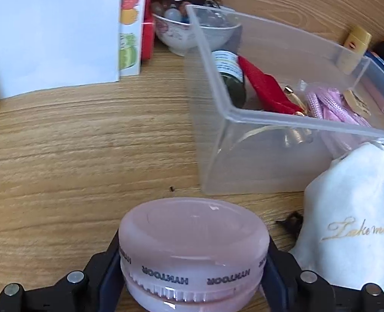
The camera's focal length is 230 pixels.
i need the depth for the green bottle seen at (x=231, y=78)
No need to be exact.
167 mm
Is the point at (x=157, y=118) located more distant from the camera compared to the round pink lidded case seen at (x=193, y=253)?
yes
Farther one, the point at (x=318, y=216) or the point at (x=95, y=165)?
the point at (x=95, y=165)
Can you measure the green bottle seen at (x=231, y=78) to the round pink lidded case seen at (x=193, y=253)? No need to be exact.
137 mm
